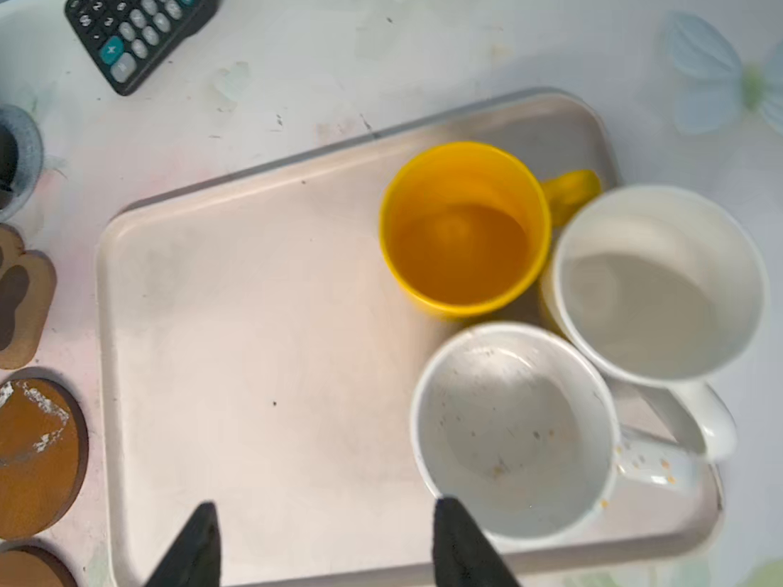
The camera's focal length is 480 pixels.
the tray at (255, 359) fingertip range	26 cm.
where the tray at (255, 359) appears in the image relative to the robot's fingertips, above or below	Above.
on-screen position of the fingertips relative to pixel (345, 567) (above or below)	Above.
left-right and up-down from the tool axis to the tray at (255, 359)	4 cm left, then 14 cm down.
